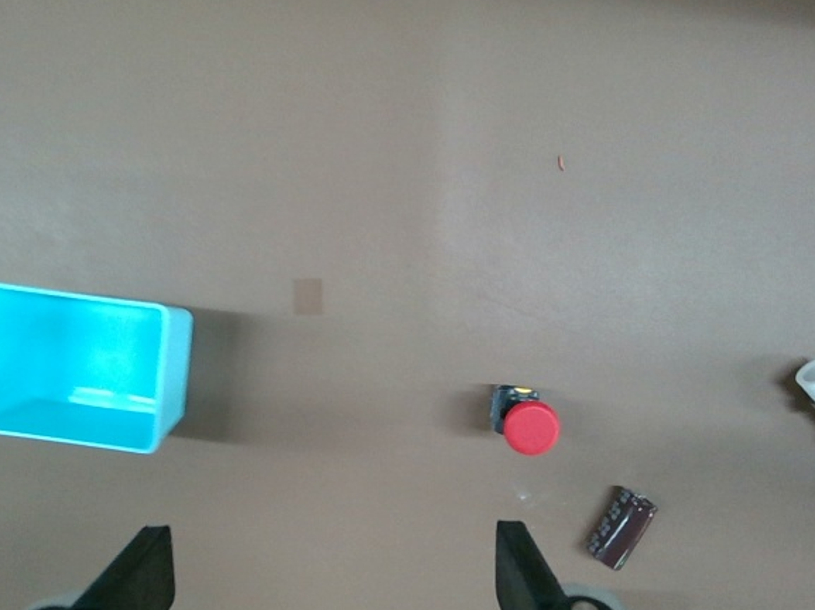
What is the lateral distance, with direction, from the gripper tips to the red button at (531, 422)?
right by 12.0 cm
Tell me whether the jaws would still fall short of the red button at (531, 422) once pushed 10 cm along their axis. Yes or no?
yes
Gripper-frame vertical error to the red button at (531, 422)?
down by 2.0 cm
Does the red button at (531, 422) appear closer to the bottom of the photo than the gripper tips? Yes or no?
no
